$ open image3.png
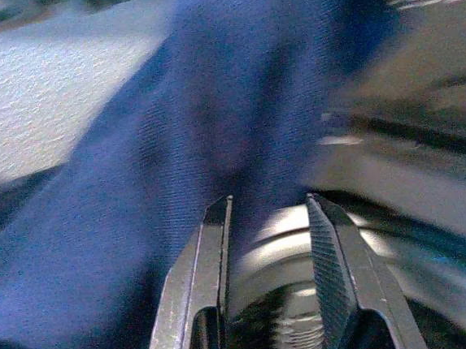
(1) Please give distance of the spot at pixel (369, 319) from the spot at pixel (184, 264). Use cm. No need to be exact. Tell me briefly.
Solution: About 4 centimetres, straight-line.
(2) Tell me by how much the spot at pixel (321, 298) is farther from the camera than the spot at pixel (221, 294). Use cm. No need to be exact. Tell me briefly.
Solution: by 2 centimetres
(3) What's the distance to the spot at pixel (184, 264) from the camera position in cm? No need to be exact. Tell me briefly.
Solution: 8 centimetres or so.
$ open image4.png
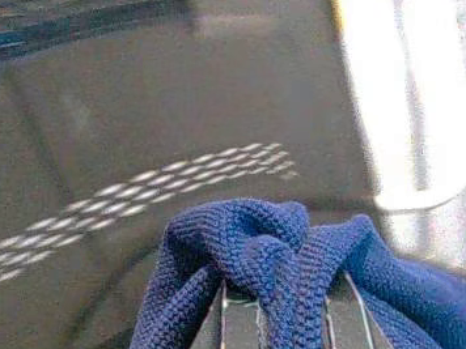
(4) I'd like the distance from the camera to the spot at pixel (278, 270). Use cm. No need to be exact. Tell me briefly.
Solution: I'd estimate 9 centimetres.
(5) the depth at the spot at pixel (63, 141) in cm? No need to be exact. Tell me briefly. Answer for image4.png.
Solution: It's roughly 33 centimetres from the lens.
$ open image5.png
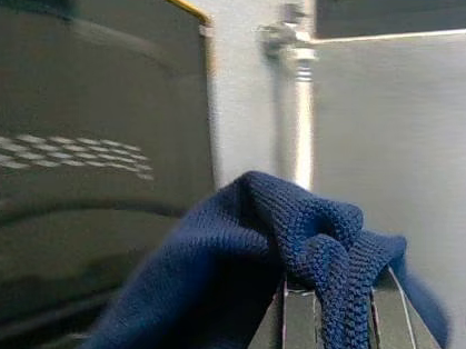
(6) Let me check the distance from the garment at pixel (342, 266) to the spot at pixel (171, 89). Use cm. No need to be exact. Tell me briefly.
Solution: It comes to 41 centimetres.
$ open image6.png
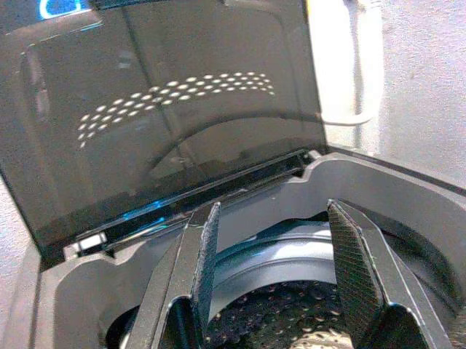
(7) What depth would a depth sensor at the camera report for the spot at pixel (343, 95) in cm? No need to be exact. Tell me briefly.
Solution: 74 centimetres, roughly.
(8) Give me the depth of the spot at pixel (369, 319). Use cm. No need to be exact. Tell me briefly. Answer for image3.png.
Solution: 7 centimetres, roughly.
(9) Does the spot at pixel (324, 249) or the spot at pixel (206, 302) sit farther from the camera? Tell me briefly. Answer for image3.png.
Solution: The spot at pixel (324, 249), it's more distant.
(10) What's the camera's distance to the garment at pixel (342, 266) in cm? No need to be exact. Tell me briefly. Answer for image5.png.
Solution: Approximately 8 centimetres.
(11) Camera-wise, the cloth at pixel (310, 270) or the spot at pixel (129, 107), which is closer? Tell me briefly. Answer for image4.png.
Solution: the cloth at pixel (310, 270)
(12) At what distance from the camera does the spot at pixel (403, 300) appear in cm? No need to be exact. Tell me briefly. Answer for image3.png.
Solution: Close to 7 centimetres.
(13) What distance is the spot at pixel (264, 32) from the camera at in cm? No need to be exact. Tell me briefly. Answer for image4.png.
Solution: 41 centimetres, roughly.
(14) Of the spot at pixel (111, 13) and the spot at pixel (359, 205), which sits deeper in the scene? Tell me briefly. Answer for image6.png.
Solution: The spot at pixel (359, 205) is the farther one.
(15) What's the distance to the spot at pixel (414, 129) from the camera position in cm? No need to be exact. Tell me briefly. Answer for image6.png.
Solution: Around 76 centimetres.
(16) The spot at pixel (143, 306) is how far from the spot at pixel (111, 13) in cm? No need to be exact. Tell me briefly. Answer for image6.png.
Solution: The distance is about 36 centimetres.
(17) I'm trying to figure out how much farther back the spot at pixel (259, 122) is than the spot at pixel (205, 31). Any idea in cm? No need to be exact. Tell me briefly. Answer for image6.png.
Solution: The spot at pixel (259, 122) sits 8 centimetres further back.
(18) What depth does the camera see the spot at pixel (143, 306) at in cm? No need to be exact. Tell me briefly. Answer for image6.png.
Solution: 7 centimetres from the camera.
